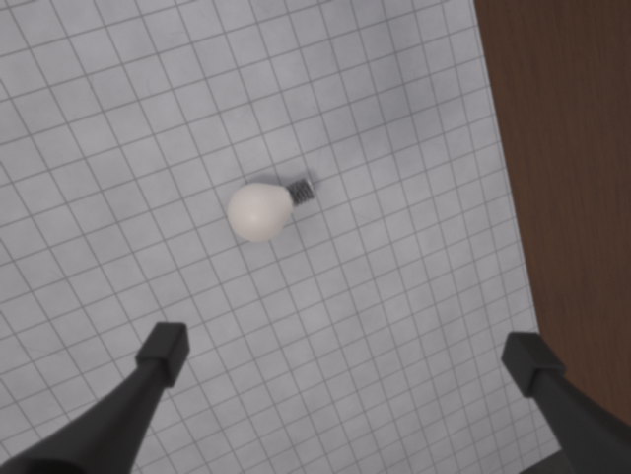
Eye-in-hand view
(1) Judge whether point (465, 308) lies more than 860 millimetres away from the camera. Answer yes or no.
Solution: no
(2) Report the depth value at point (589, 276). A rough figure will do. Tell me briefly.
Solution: Point (589, 276) has a depth from the camera of 1443 millimetres.
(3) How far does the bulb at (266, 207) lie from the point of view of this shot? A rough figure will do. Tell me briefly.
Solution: From the lens, the bulb at (266, 207) is about 357 millimetres away.
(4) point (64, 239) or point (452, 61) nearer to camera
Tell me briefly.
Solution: Between point (64, 239) and point (452, 61), the one closer to the camera is point (64, 239).
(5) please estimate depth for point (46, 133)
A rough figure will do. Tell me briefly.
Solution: The range from the camera to point (46, 133) is 353 millimetres.
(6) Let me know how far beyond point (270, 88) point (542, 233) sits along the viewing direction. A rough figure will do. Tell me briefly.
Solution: Depth-wise, point (542, 233) exceeds point (270, 88) by 961 millimetres.
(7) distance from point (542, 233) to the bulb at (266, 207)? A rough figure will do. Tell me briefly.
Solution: The vector from point (542, 233) to the bulb at (266, 207) has a length of 1315 millimetres.
